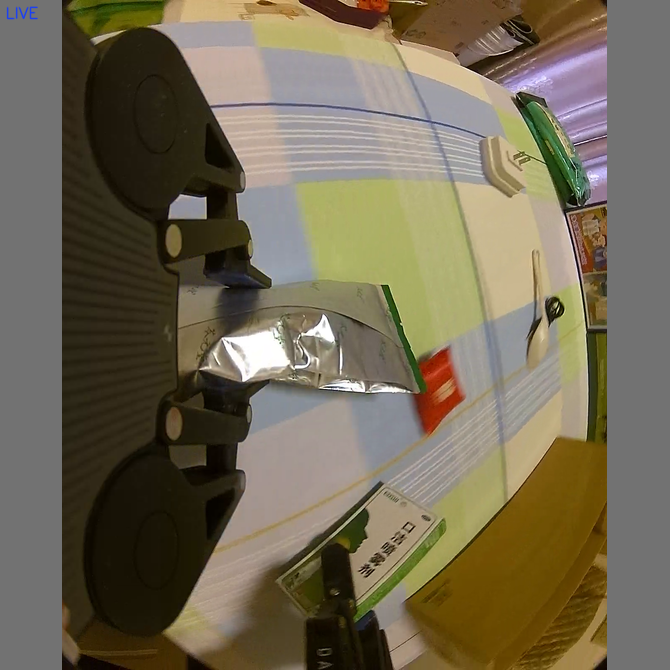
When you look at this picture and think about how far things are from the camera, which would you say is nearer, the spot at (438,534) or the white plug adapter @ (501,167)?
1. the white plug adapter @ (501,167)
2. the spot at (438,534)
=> 2. the spot at (438,534)
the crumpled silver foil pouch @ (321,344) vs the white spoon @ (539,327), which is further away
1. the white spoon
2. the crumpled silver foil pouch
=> 1. the white spoon
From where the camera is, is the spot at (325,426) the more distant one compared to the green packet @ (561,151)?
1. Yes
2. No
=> 2. No
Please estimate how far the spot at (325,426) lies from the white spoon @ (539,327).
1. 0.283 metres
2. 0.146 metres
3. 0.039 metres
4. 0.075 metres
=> 1. 0.283 metres
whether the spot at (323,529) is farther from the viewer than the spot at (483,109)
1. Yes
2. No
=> 2. No
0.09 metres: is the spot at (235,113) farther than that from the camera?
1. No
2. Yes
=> 2. Yes
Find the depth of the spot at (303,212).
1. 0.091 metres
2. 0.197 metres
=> 2. 0.197 metres
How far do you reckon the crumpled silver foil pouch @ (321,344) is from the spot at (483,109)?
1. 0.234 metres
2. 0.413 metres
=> 2. 0.413 metres
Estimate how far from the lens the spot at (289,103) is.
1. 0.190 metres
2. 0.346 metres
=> 1. 0.190 metres
